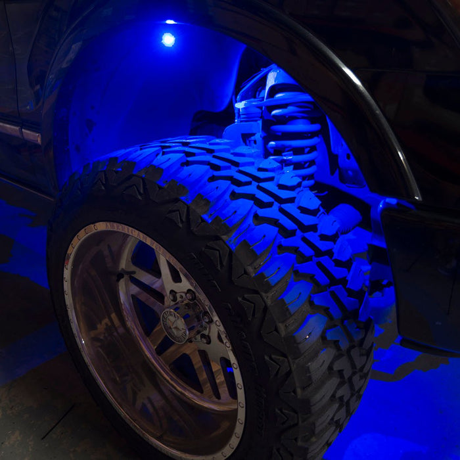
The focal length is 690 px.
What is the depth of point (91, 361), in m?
1.74
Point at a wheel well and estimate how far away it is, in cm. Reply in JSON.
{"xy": [140, 90], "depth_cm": 192.6}
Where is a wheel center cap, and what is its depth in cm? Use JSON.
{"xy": [174, 326], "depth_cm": 155.5}
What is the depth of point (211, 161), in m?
1.48
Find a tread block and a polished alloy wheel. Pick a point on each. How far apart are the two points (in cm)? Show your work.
Tread block: pixel (208, 162), depth ≈ 147.7 cm
Polished alloy wheel: pixel (154, 342), depth ≈ 178.0 cm
Difference in the image plane ≈ 45.9 cm
Depth difference = 178.0 - 147.7 = 30.3 cm
Total distance = sqrt(difference in the image plane^2 + depth difference^2) = sqrt(45.9^2 + 30.3^2) = 55.0 cm
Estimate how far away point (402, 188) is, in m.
1.25
